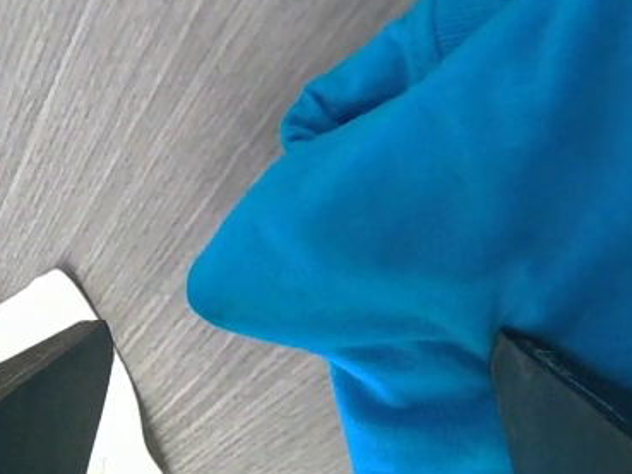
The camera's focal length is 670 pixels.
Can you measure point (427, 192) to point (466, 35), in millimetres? approx. 29 millimetres
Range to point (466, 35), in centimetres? approx. 12.4 centimetres
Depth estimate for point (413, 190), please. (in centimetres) approx. 12.7 centimetres
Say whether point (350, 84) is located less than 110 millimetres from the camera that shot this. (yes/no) no
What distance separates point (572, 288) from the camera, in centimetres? approx. 12.4 centimetres
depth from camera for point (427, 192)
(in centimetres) approx. 12.6 centimetres
